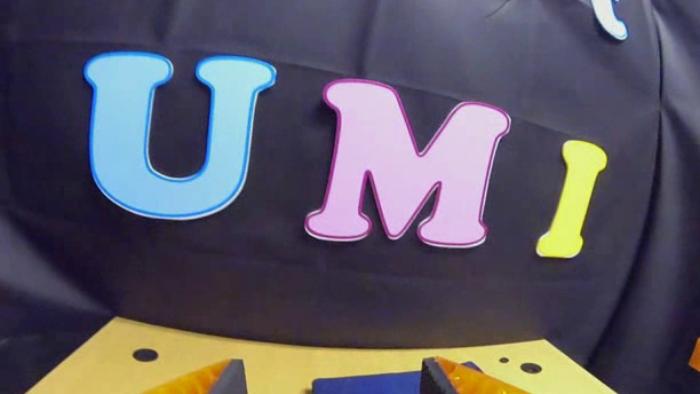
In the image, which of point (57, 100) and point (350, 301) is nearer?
point (57, 100)

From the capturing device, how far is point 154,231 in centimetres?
58.0

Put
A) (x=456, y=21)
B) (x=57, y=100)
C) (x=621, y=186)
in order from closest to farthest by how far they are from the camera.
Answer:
(x=57, y=100)
(x=456, y=21)
(x=621, y=186)

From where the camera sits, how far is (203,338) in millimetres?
729

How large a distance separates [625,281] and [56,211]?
1.44m

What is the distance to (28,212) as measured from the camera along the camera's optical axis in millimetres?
518

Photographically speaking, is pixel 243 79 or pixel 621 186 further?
pixel 621 186

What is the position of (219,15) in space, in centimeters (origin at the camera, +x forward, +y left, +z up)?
(51.8, 21.7, 34.7)

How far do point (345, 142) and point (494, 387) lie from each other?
52.3 centimetres

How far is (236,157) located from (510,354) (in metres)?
0.83

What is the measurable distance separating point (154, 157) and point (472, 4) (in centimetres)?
67.3

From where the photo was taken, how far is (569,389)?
61.2 cm

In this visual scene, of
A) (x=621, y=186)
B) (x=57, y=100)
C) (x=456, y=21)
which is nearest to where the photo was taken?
(x=57, y=100)

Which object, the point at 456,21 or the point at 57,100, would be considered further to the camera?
the point at 456,21

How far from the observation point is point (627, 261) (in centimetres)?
82.7

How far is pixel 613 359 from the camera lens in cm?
84.8

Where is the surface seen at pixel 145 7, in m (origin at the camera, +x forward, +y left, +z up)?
(0.479, 0.348, 0.372)

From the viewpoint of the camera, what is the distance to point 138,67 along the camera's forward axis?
0.50 meters

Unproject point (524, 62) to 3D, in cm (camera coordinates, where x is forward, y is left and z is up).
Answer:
(64.0, -35.7, 30.9)

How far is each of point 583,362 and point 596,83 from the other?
3.193 ft

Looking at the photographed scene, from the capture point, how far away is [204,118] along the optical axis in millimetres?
542

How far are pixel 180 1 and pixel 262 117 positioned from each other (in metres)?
0.28

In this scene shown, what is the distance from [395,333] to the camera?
748 millimetres
